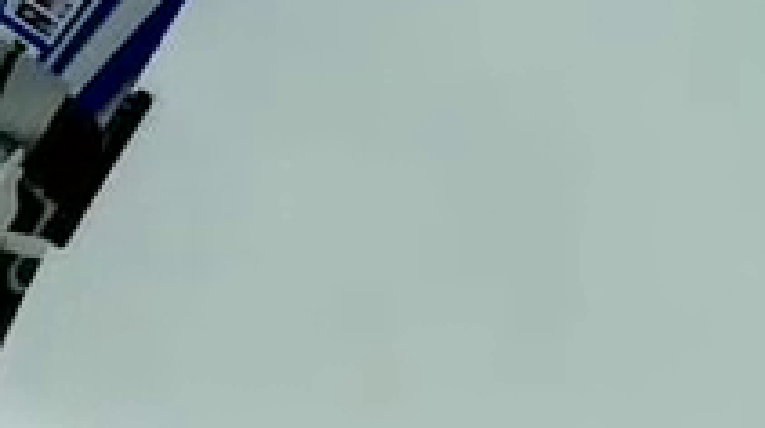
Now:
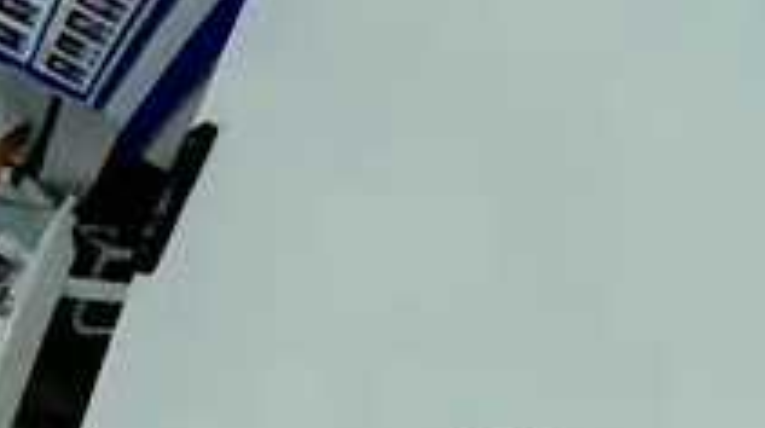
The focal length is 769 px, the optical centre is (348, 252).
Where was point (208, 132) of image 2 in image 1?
[143, 101]
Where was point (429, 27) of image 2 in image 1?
[379, 10]
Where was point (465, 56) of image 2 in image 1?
[411, 47]
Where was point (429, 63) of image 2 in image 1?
[371, 51]
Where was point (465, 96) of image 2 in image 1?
[403, 94]
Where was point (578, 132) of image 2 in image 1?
[525, 156]
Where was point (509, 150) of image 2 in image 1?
[441, 166]
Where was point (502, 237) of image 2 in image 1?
[415, 274]
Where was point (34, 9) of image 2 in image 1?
out of view
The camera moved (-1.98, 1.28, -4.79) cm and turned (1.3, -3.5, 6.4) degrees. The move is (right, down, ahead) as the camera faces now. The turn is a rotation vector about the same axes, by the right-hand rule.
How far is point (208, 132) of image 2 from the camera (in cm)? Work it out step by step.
Same point in image 1: (143, 101)
Lens distortion: too large to triangulate
Depth by eye ~ 72.1 cm
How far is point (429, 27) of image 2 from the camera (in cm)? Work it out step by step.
Same point in image 1: (379, 10)
Lens distortion: too large to triangulate
Depth by eye ~ 39.4 cm
